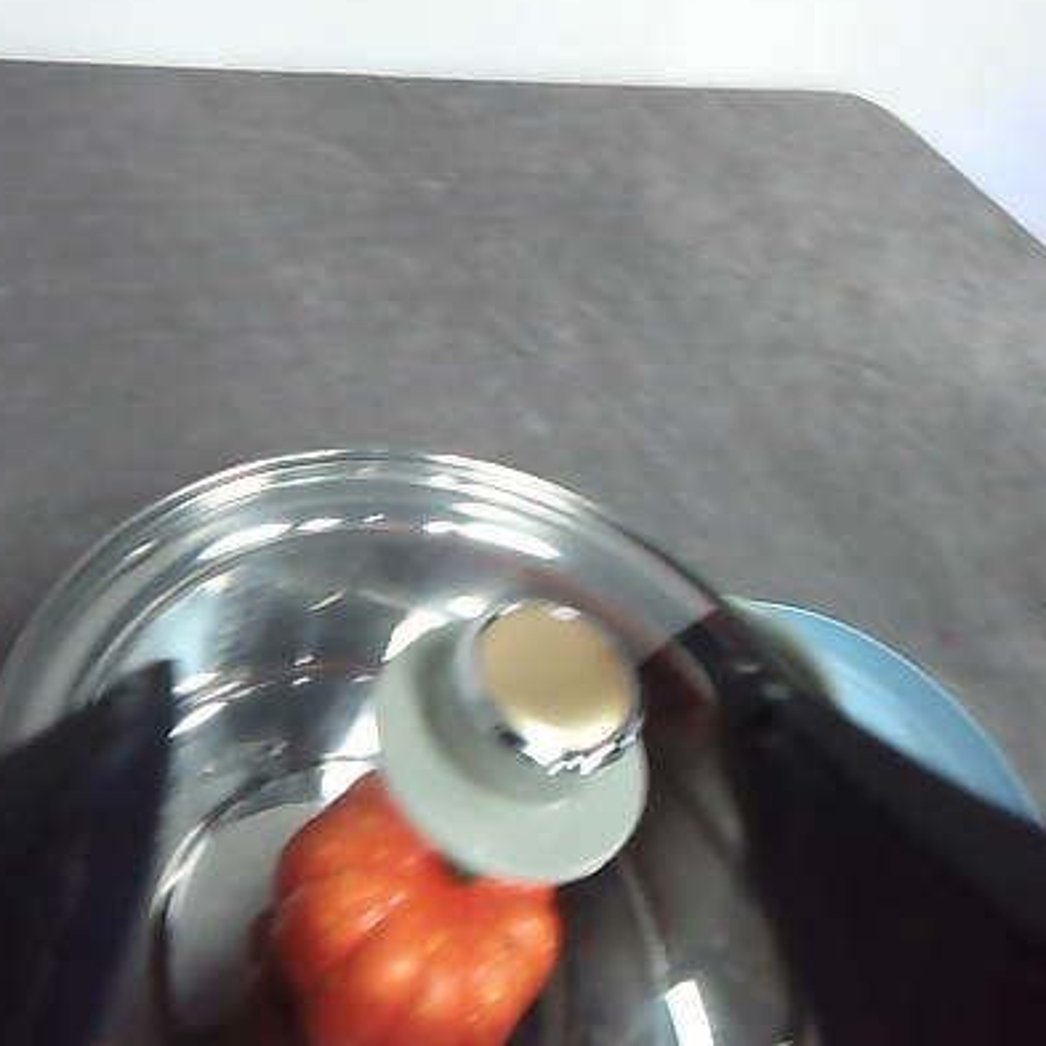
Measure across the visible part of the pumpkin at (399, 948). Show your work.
Physical size ≈ 7.4 cm
Edges: (281, 873), (516, 1023)
Apparent size = √((516 - 281)² + (1023 - 873)²) = 279 px
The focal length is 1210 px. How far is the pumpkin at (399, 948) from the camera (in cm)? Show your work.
Distance from the camera = focal length · physical size / apparent size = 1210 · 7.4 / 279 = 32.1 cm
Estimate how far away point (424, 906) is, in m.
0.314
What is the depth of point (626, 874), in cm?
40.3
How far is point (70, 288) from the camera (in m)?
0.605
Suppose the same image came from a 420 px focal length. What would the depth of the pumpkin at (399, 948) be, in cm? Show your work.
Distance from the camera = focal length · physical size / apparent size = 420 · 7.4 / 279 = 11.1 cm
